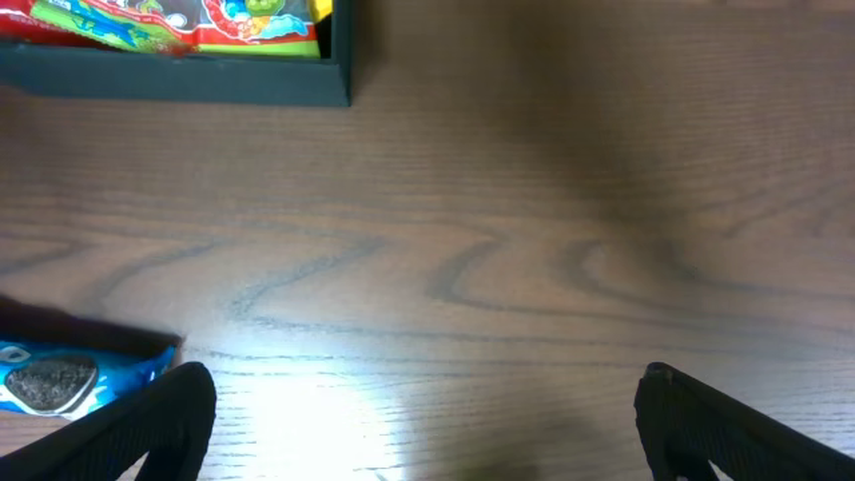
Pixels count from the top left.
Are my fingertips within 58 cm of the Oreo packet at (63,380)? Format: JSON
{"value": true}

